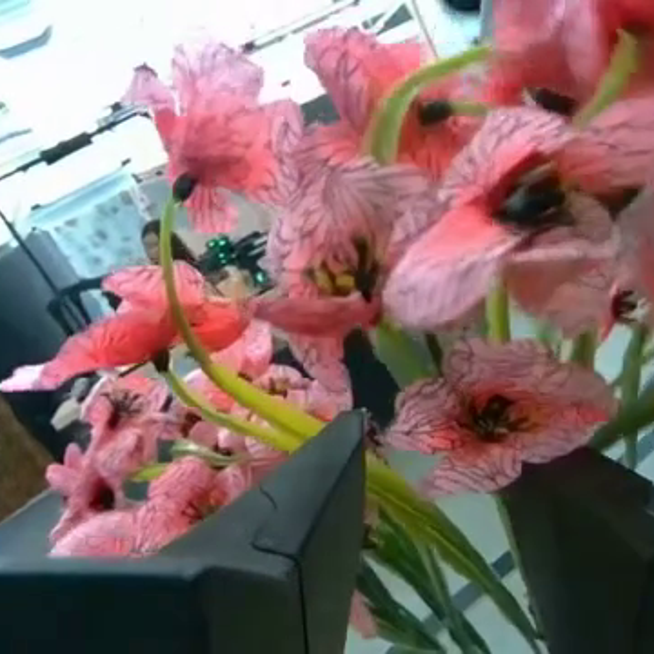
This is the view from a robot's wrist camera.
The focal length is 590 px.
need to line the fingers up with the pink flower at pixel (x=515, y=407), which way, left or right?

right

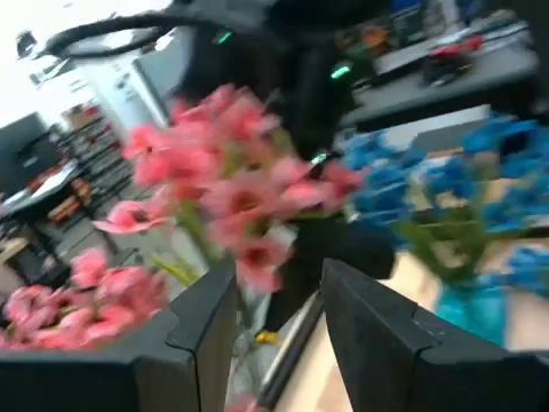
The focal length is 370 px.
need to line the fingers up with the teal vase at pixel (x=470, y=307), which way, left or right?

right

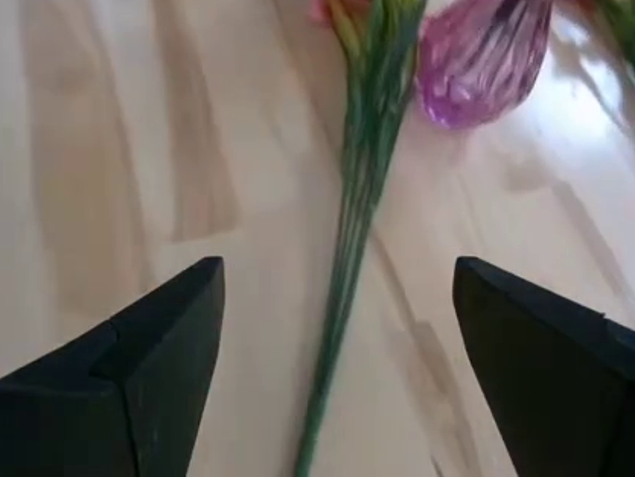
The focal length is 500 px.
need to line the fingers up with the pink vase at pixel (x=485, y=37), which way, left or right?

right

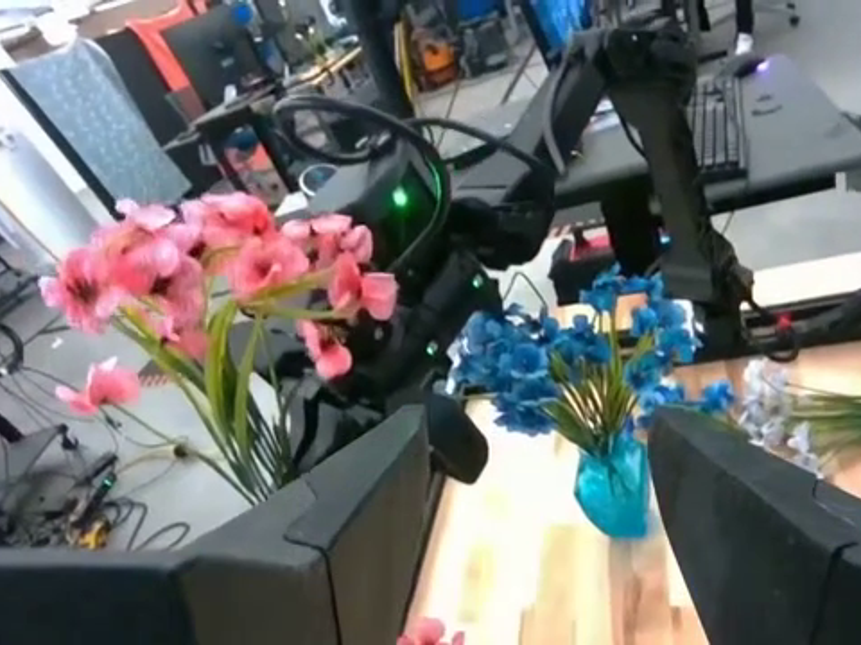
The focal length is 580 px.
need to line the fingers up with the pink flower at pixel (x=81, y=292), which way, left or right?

left

